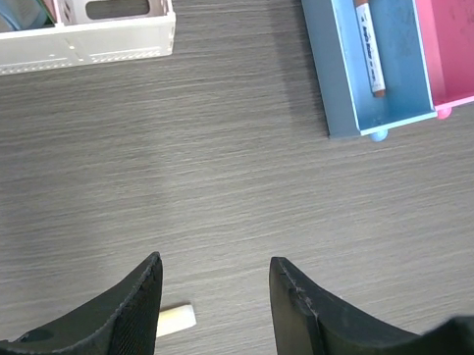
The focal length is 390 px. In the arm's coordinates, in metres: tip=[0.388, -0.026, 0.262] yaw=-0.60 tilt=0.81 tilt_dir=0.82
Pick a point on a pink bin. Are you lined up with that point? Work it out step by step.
Pink bin: at (454, 5)
Where the gripper would land, going straight down: (183, 209)
Gap right in the picture ≈ 0.266 m
Gap up in the picture ≈ 0.203 m
Picture right, in the arm's axes = (cos(yaw), sin(yaw)) = (cos(-0.60), sin(-0.60)) = (0.825, -0.565)
Picture up, in the arm's axes = (-sin(yaw), cos(yaw)) = (0.565, 0.825)
Move = gap right * picture right + gap up * picture up = 0.266 * (0.825, -0.565) + 0.203 * (0.565, 0.825) = (0.334, 0.017) m
Target = tip + move = (0.388, -0.026) + (0.334, 0.017) = (0.722, -0.009) m
Distance to move = sqrt(0.334^2 + 0.017^2) = 0.334 m
Lined up (within 0.02 m)? 0.334 >= 0.02, so no
